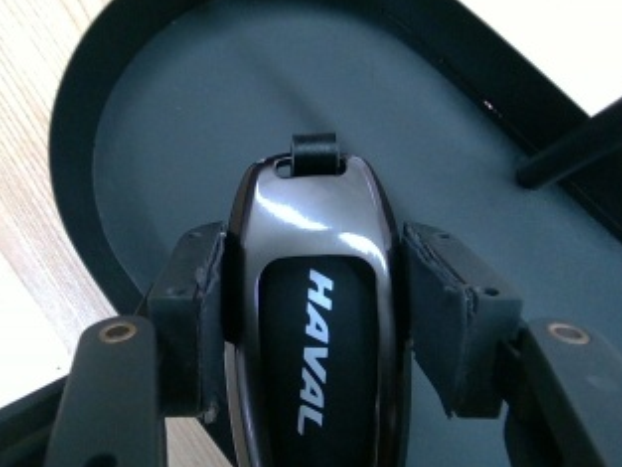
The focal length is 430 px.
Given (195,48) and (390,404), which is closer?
(390,404)

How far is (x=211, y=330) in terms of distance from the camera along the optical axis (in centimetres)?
7.9

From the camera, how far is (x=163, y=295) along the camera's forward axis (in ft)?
0.229

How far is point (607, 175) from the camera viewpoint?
0.153 m

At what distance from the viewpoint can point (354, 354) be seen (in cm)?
8.8

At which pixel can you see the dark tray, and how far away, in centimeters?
[155,122], 17.4 centimeters

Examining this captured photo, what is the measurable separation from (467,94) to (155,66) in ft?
0.421

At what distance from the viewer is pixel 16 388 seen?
0.157 m

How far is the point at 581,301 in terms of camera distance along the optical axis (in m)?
0.161

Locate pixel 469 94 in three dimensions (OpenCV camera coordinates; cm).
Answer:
(6.2, -5.5, 17.4)

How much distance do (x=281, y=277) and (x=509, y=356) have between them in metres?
0.043

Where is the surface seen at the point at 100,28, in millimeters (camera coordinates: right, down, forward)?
(-78, -76, 153)

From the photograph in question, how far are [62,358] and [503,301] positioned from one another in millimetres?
158

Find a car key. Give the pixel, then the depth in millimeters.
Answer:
[314, 322], 88 millimeters

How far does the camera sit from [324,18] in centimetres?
18.1

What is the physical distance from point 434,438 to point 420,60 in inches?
5.62

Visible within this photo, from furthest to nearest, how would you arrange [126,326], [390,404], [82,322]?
[82,322] → [390,404] → [126,326]

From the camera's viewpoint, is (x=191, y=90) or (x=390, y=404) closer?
(x=390, y=404)

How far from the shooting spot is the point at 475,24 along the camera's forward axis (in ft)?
0.506
